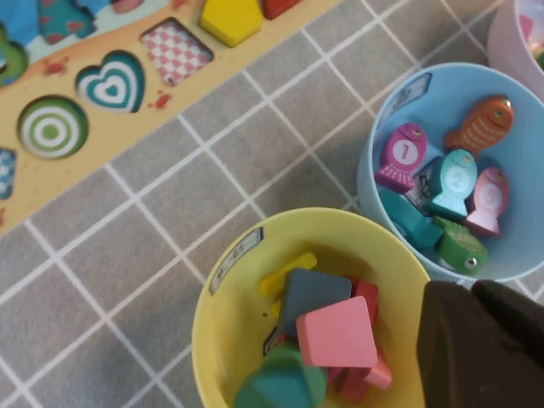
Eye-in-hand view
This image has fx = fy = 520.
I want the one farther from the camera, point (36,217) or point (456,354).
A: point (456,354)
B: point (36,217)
B
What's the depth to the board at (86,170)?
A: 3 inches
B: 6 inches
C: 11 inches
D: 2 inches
C
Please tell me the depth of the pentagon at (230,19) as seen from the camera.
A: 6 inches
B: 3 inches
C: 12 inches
C
